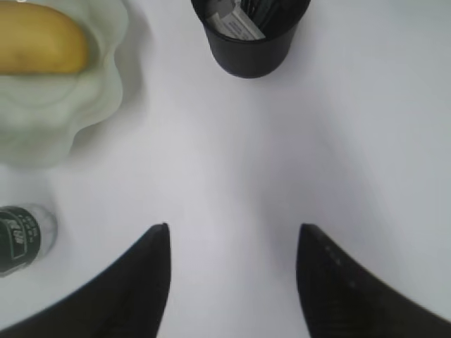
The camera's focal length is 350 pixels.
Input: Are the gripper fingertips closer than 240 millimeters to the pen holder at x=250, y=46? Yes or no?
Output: Yes
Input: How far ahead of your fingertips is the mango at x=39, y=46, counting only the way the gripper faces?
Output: 20.8 centimeters
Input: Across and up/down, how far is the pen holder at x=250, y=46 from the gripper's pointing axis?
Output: 1.3 centimeters right, then 6.1 centimeters up
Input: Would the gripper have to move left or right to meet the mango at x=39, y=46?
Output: Left
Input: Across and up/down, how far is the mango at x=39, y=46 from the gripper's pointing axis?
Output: 16.2 centimeters left, then 5.7 centimeters up
